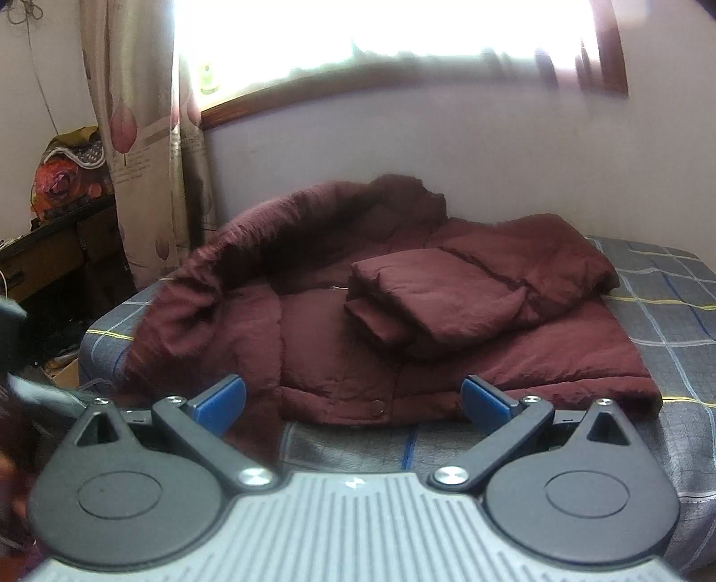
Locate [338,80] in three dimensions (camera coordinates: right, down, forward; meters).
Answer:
(-0.018, -0.515, 0.669)

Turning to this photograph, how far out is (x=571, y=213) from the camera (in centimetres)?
59.7

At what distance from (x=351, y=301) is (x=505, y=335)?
0.497 feet

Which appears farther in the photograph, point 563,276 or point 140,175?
point 140,175

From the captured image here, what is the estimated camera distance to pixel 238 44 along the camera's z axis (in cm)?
76.3

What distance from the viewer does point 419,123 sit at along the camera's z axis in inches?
25.82

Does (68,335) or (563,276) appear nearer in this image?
(563,276)

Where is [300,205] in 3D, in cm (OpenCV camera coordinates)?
(-5.3, -10.5, 36.9)

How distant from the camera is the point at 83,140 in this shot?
0.776m

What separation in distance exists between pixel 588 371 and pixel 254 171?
888mm

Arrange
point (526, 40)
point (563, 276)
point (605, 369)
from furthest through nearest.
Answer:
1. point (526, 40)
2. point (563, 276)
3. point (605, 369)

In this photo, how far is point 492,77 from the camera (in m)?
0.545

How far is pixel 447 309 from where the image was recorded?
27.4 centimetres

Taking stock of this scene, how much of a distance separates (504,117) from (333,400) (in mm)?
664

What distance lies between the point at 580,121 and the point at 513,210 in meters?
0.272

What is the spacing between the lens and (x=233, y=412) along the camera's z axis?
0.106 m

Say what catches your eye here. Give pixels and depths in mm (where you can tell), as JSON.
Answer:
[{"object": "bright window", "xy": [381, 35]}, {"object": "dark desk", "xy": [53, 250]}, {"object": "curtain", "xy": [143, 134], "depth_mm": 679}, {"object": "patterned bag", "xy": [72, 175]}, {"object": "maroon padded coat", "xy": [447, 323], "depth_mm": 257}, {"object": "grey checked cover", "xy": [671, 305]}]

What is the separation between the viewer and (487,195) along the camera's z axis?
66.5 centimetres
